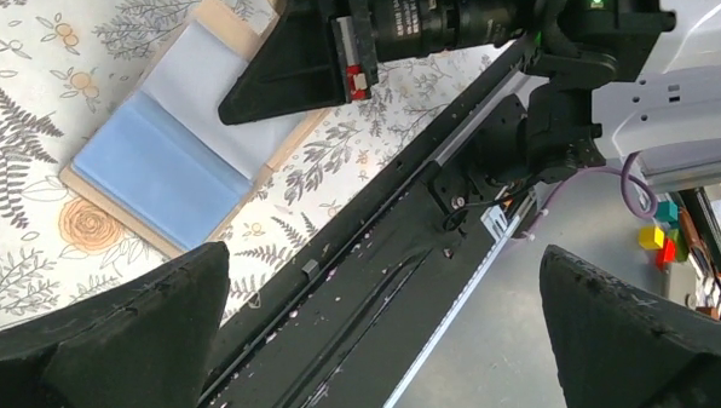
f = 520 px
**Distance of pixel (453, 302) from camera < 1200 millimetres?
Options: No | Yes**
Yes

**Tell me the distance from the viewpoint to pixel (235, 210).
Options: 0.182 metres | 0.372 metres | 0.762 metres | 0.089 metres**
0.372 metres

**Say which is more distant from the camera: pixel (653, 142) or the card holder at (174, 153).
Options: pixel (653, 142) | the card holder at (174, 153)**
pixel (653, 142)

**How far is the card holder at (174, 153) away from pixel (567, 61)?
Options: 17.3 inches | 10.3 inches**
10.3 inches

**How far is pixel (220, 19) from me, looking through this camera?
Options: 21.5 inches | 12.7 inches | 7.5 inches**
12.7 inches

